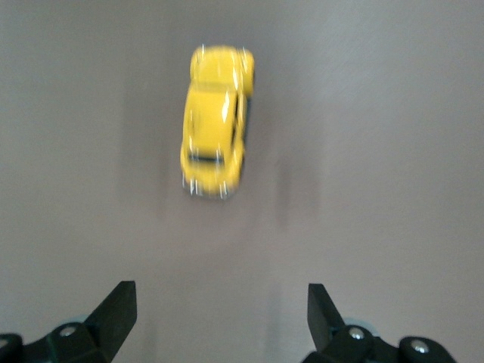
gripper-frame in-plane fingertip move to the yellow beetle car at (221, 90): 0.4 cm left, 11.7 cm up
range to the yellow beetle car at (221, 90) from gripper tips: 12.6 cm
